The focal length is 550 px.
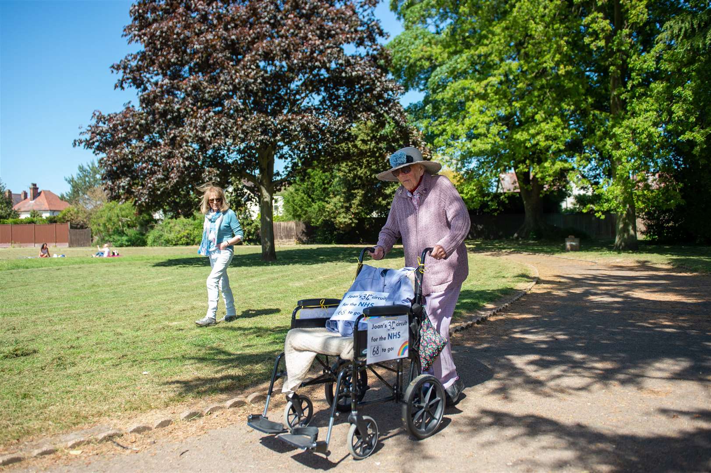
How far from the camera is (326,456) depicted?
11.8 feet

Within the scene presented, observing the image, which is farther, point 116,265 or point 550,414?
point 116,265

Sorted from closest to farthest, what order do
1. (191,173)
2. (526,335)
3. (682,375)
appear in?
(682,375)
(526,335)
(191,173)

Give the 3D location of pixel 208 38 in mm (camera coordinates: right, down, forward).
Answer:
(-5274, -7088, 19844)

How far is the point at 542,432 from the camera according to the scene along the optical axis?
13.0 ft

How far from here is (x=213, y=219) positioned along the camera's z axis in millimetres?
8203

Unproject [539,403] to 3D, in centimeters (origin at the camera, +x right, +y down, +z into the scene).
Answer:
(153, 139, 462)

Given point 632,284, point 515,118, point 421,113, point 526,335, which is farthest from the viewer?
point 421,113

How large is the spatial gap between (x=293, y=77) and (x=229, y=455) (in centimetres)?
1845

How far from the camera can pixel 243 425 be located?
4266 millimetres

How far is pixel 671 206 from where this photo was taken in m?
20.5

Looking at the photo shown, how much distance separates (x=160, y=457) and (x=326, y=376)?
1.32 m

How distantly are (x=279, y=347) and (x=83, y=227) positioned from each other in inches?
2257

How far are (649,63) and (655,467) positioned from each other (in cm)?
2004

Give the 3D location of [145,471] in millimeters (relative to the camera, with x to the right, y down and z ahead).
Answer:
(-1317, 1477, 3475)

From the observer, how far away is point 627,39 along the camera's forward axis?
2123 centimetres

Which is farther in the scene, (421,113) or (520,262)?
(421,113)

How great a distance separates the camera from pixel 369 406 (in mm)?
4746

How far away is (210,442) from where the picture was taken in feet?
12.9

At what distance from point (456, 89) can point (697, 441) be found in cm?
2264

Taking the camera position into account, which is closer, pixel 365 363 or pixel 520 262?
pixel 365 363

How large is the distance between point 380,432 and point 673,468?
191cm

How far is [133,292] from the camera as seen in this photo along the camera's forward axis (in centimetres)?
1225
